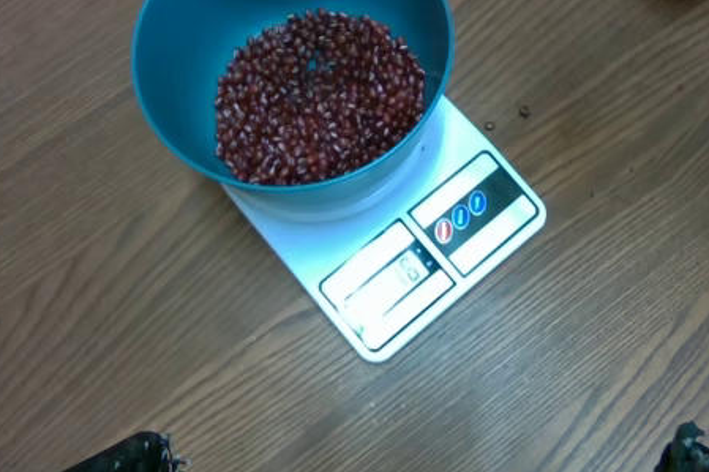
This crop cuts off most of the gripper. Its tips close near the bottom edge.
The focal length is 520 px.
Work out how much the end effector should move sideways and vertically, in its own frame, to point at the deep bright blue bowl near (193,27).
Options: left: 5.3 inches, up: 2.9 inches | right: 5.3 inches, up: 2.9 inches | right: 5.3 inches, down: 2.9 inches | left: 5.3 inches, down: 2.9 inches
left: 5.3 inches, up: 2.9 inches
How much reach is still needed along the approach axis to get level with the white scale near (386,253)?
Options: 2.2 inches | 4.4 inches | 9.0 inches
9.0 inches
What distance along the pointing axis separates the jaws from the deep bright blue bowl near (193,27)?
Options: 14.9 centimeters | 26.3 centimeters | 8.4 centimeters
26.3 centimeters
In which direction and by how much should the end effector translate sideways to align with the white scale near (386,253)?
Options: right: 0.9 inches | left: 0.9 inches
left: 0.9 inches
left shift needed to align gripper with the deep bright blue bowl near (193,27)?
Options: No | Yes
Yes
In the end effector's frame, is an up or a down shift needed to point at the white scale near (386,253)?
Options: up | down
down
